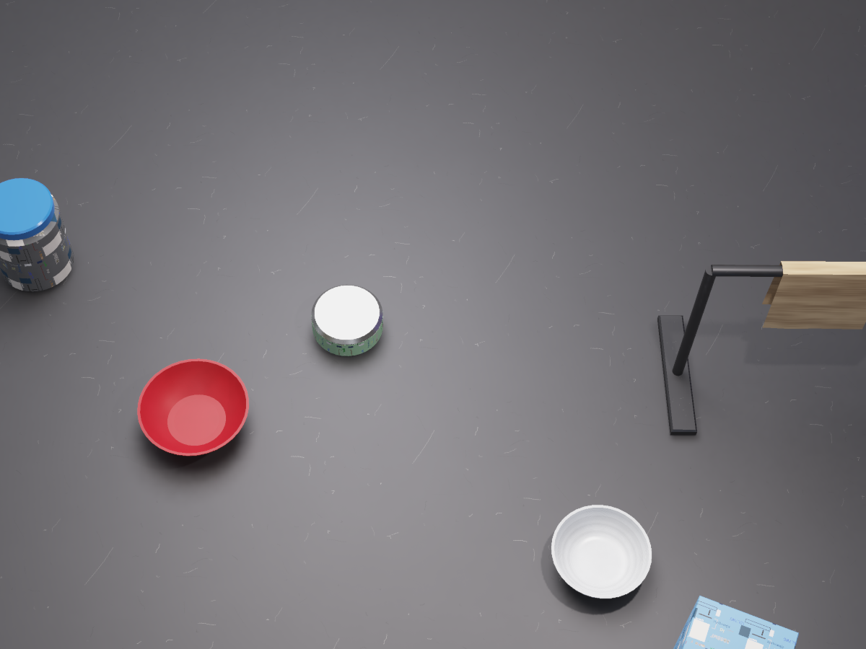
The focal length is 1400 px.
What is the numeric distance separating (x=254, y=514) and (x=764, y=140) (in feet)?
2.77

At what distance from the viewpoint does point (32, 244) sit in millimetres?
1621

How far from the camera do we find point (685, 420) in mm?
1614

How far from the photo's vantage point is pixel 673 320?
5.540 feet

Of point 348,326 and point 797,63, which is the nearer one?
point 348,326

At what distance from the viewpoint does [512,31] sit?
1957 mm

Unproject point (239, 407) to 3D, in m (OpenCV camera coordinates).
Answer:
(-0.222, 0.096, 1.601)

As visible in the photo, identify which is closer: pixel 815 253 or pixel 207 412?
pixel 207 412

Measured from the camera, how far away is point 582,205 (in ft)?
5.89

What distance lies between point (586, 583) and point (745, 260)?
1.610 ft

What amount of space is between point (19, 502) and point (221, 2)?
2.604 feet

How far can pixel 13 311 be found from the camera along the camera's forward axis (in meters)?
1.69

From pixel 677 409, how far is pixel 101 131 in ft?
2.73

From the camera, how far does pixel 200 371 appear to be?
1.62 metres

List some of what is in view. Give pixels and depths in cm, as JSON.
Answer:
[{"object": "jar", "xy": [32, 236], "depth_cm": 161.9}, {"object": "can", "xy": [347, 320], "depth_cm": 165.0}]

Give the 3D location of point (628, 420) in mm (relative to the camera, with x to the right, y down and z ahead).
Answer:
(227, 111, 1627)

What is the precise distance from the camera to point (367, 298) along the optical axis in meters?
1.67

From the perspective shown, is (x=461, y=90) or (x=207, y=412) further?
(x=461, y=90)
